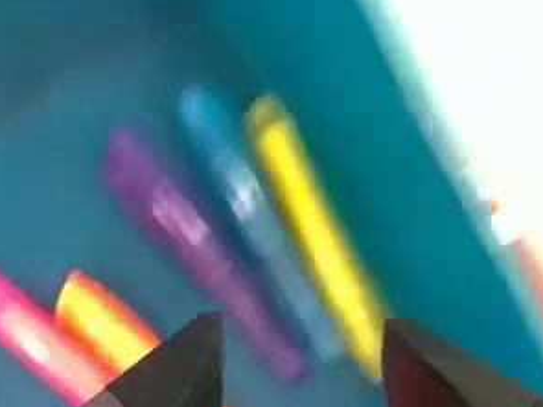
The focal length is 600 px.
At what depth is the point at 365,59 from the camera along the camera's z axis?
0.393 ft

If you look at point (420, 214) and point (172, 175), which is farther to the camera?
point (172, 175)

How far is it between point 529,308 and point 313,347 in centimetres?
6.6

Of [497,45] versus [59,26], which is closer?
[59,26]

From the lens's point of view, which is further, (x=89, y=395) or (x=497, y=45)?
(x=497, y=45)

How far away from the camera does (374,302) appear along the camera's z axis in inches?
6.64

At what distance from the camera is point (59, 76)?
15.8 centimetres

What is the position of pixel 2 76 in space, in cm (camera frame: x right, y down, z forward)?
(-7.0, -3.3, 15.5)

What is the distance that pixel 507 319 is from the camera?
126 mm

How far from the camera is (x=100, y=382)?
0.506 ft

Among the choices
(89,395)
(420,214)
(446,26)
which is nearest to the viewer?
(420,214)

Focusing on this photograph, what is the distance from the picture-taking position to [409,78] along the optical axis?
113 millimetres

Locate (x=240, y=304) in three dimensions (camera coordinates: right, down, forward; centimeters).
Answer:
(-0.9, 2.8, 16.5)

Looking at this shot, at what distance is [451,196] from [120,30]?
0.317ft

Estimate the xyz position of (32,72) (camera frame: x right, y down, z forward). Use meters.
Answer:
(-0.062, -0.034, 0.156)

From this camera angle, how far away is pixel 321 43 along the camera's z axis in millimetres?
130

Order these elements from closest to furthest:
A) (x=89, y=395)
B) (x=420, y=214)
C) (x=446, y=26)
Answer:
(x=420, y=214) → (x=89, y=395) → (x=446, y=26)

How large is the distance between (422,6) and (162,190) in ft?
0.304

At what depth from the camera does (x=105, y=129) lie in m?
0.161

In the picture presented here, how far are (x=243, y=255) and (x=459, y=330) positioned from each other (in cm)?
6.0

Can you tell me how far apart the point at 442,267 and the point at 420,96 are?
0.044 metres

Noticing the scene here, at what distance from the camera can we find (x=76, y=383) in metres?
0.153

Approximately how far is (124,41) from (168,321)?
0.078 m
